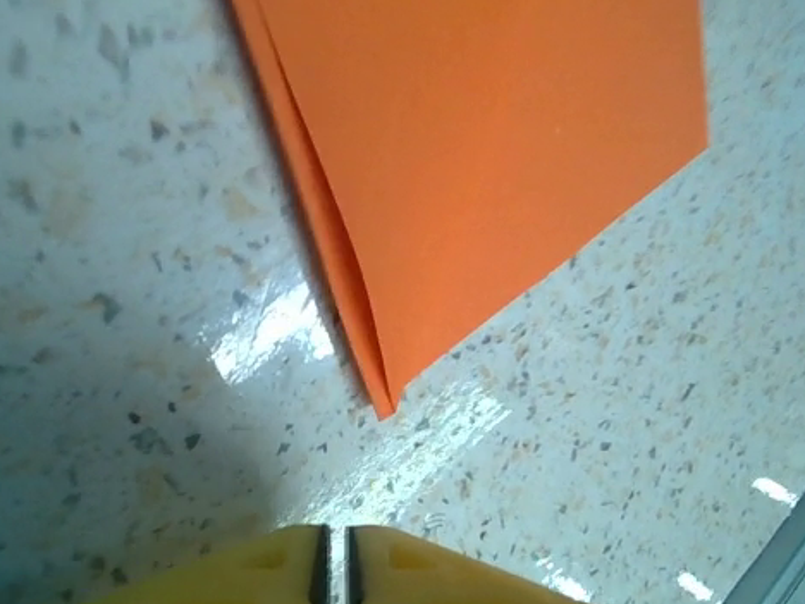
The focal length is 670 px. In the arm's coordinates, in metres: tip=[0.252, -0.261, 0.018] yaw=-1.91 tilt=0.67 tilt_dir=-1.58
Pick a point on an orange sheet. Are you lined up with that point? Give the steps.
Orange sheet: pixel (501, 107)
Spot straight below the gripper: (301, 528)
Offset right in the picture ~ 0.037 m
Offset up in the picture ~ 0.060 m
Picture right, in the arm's axes = (cos(yaw), sin(yaw)) = (cos(-1.91), sin(-1.91)) = (-0.333, -0.943)
Picture up, in the arm's axes = (-sin(yaw), cos(yaw)) = (0.943, -0.333)
Move = offset right * picture right + offset up * picture up = 0.037 * (-0.333, -0.943) + 0.060 * (0.943, -0.333) = (0.044, -0.055) m
New position = tip + move = (0.252, -0.261) + (0.044, -0.055) = (0.296, -0.316) m
Distance to move = sqrt(0.044**2 + (-0.055)**2) = 0.070 m
Lined up (within 0.02 m)? 0.070 >= 0.02, so no
